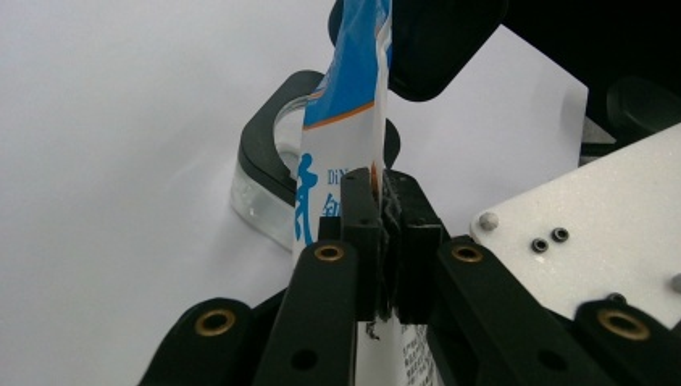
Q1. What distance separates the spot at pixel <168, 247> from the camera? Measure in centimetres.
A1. 21.1 centimetres

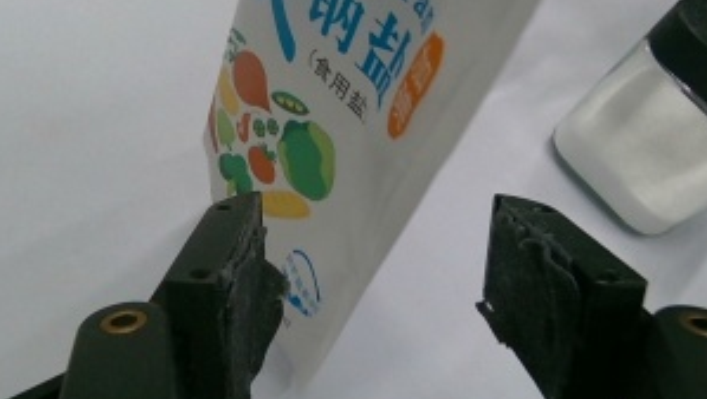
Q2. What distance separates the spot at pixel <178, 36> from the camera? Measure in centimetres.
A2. 23.1 centimetres

